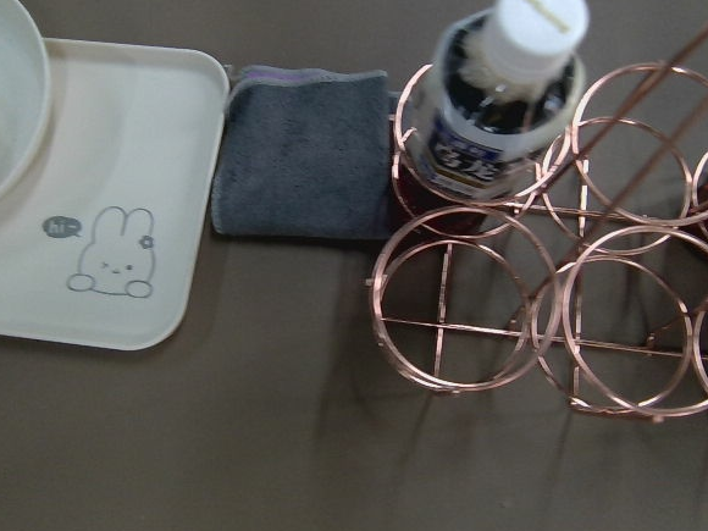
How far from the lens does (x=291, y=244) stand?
0.390 meters

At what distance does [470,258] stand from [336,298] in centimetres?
9.5

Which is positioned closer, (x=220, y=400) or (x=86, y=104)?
(x=220, y=400)

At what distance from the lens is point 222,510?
0.352m

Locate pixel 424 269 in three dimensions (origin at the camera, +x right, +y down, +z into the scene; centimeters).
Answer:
(4.7, 0.2, 38.1)

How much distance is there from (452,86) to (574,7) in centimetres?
4.9

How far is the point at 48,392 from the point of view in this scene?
0.374 meters

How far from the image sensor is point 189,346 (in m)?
0.377

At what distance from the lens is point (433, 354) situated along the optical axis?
14.45 inches

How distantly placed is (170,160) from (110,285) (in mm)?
97

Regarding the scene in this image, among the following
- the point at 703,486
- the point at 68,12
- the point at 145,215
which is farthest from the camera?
the point at 68,12

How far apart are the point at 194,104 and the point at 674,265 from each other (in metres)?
0.353

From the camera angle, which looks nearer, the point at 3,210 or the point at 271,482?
the point at 271,482

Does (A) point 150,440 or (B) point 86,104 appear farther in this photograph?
(B) point 86,104

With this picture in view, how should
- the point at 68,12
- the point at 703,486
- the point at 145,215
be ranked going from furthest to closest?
the point at 68,12, the point at 145,215, the point at 703,486

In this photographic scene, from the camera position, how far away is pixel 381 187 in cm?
38.1

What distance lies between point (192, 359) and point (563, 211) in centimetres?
26.8

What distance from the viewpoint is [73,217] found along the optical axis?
1.310ft

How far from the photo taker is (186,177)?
0.402 metres

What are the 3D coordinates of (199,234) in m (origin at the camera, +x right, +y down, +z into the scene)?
(-0.104, -0.021, 0.381)

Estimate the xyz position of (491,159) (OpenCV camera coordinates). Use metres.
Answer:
(0.054, -0.042, 0.221)

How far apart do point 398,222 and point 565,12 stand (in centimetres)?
20.5

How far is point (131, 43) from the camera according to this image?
430 mm
